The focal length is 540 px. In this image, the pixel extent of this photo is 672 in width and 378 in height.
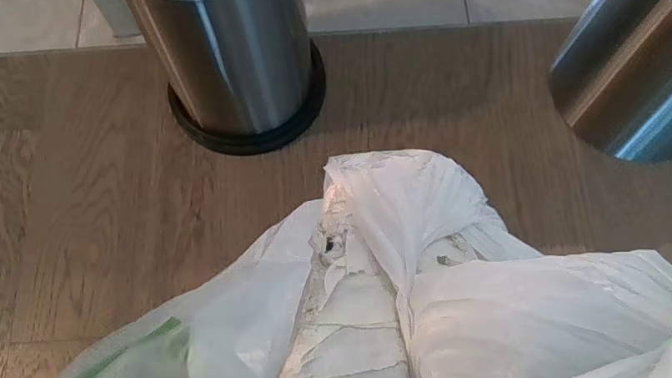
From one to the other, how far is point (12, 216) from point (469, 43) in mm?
703

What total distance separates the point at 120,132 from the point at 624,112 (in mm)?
690

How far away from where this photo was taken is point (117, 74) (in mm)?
820

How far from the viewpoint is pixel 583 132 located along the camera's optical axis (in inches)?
30.00

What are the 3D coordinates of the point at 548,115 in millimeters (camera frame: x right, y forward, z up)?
(307, 781, 105)

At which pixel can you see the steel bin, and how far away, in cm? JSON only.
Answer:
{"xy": [208, 16], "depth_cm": 51.6}

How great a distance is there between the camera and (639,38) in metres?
0.621

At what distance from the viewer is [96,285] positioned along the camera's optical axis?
27.58 inches

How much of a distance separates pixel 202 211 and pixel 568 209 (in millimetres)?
499

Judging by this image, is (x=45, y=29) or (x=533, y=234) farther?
(x=45, y=29)

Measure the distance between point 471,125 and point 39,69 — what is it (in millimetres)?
654

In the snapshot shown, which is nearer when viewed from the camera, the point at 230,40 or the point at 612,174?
the point at 230,40

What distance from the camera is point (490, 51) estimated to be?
0.821 m

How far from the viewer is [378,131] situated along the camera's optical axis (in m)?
0.773

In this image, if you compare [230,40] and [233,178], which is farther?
[233,178]

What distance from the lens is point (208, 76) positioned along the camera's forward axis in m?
0.607

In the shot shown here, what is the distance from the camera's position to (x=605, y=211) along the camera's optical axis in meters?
0.727

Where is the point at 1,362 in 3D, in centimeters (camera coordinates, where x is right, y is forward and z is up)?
(-42.3, 66.9, -21.9)

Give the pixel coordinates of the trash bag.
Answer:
(556, 325)
